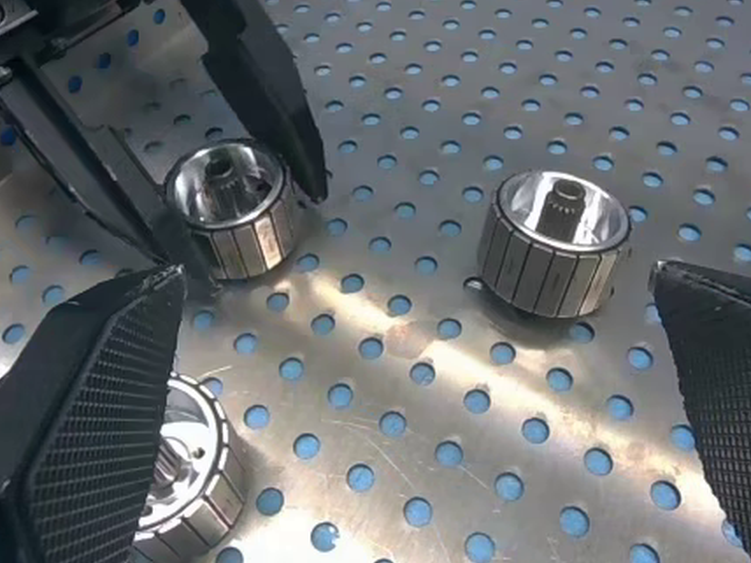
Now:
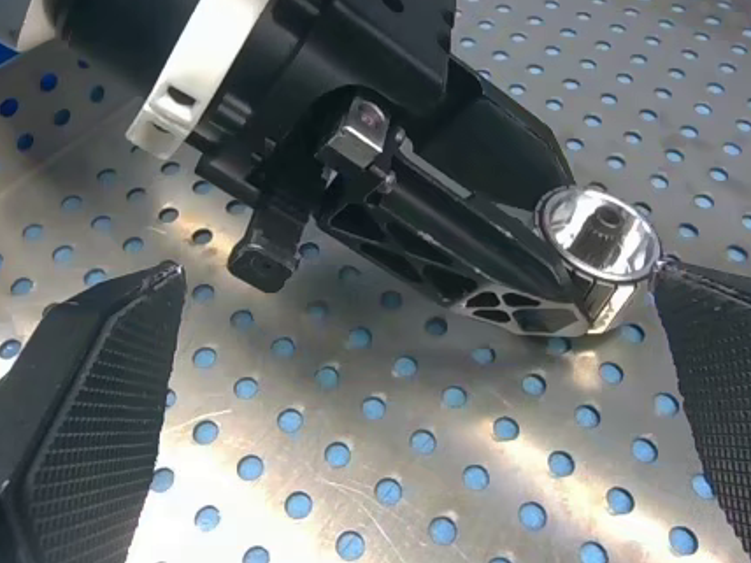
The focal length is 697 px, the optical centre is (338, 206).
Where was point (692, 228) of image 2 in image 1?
[670, 147]
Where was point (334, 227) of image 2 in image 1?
moved
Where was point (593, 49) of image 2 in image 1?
out of view
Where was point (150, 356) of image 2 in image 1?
on the gripper
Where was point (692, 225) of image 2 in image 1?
[670, 143]
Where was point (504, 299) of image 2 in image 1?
moved
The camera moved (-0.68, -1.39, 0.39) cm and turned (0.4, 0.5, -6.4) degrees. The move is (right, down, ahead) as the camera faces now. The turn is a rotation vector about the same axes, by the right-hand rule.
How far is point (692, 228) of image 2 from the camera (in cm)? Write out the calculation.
Match in image 1: (670, 147)
Lens distortion: small
Without the rotation = (670, 147) rotated by (-0.4, -0.5, 6.4) degrees = (667, 189)
Disparity in y = 189 - 228 = -39 px
Pixels from centre = 189 - 206 = -17 px
Depth = (focal length * move down - pixels from centre * move ahead) / disparity = (697 * (-1.39) - (-17) * 0.39) / (-39) = (-968.83 - (-6.63)) / (-39) = -962.2 / (-39) = 24.7 cm
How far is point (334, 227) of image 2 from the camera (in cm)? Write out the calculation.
Match in image 1: it moved, so can't triangulate
Depth ≈ 16.2 cm
